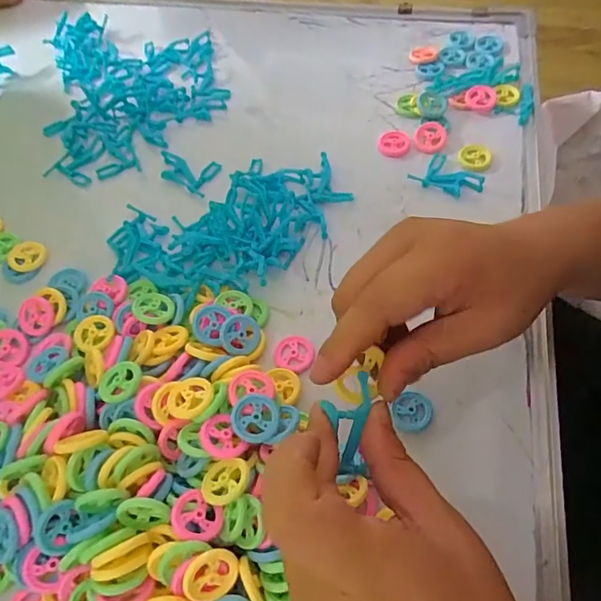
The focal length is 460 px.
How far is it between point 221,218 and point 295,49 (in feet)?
0.872

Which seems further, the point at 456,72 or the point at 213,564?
the point at 456,72

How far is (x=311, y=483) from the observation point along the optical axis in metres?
0.153

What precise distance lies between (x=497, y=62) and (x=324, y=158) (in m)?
0.229

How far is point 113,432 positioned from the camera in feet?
0.961

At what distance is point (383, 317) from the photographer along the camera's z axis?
0.657 ft

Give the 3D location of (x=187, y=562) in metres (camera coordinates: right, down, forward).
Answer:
(-0.061, 0.142, 0.245)

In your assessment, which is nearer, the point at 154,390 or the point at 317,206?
the point at 154,390

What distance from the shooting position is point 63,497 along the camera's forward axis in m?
0.275

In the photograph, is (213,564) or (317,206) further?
(317,206)

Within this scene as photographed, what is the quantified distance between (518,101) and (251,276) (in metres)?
0.320

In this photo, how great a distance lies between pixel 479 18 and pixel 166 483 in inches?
22.59

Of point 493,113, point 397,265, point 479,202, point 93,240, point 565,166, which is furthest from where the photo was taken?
point 565,166

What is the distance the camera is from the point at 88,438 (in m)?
0.290

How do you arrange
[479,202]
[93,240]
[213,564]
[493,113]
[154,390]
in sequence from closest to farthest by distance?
[213,564]
[154,390]
[479,202]
[493,113]
[93,240]

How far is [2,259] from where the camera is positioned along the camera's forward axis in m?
0.414

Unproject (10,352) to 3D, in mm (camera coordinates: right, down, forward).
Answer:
(-221, 41, 363)

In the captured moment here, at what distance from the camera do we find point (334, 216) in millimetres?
404

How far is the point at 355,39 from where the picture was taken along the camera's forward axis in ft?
1.799

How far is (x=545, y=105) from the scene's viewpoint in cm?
65.0

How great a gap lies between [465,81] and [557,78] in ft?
3.440

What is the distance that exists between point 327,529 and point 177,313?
0.793 feet

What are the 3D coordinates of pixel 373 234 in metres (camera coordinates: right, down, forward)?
(0.063, -0.056, 0.394)
